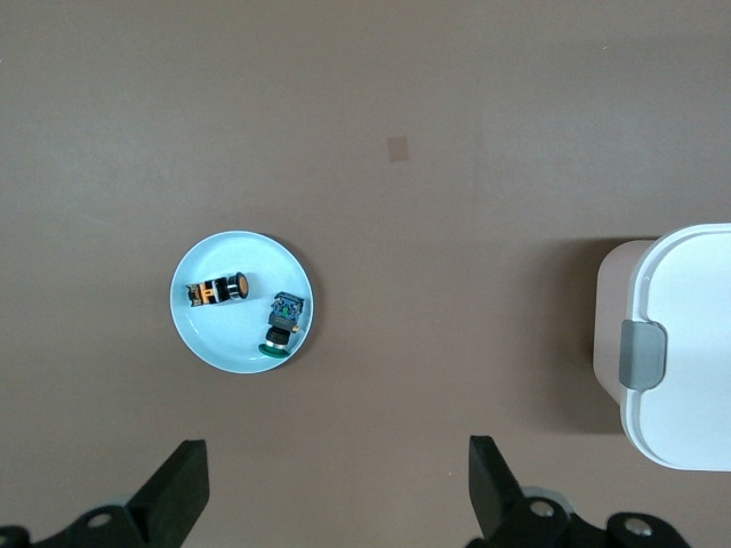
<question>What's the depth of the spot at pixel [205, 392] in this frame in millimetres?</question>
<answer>598 millimetres</answer>
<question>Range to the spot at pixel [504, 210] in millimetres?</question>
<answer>541 millimetres</answer>
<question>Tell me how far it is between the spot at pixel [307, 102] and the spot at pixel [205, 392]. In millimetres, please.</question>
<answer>402 millimetres</answer>
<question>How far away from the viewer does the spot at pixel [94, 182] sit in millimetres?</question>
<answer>565 millimetres</answer>
